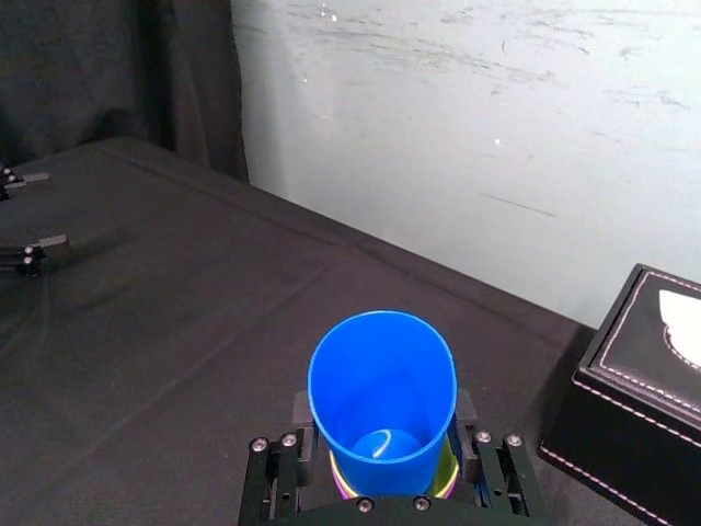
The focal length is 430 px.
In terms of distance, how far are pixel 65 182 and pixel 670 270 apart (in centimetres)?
87.1

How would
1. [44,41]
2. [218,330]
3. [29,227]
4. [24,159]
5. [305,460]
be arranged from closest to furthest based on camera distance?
[305,460], [218,330], [29,227], [44,41], [24,159]

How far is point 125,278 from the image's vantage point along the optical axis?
1.529 ft

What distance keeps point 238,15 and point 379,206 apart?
473 mm

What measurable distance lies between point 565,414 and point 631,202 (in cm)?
40.6

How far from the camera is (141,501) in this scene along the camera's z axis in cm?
28.1

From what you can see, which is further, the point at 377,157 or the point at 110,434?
the point at 377,157

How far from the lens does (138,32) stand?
2.370 ft

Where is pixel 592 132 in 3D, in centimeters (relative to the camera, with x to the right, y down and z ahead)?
(29.9, -17.4, 54.0)

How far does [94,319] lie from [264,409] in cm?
21.0

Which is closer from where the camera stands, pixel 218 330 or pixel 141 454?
pixel 141 454

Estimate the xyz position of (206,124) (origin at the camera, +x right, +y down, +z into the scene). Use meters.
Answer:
(-0.296, -0.290, 0.856)

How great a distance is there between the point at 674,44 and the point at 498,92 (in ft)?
0.650

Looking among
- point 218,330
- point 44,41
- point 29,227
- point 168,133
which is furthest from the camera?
point 168,133

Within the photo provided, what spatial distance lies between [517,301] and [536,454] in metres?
0.158

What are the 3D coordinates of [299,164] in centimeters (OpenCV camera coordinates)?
(-12.2, -23.2, 95.4)

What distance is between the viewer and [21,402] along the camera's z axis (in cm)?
34.4

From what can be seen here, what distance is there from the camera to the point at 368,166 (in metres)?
0.821

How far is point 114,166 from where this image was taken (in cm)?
69.8

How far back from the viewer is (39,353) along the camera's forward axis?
384mm

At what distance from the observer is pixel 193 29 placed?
747 mm

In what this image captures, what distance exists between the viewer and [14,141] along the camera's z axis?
0.712 meters

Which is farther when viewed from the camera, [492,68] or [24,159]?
[24,159]
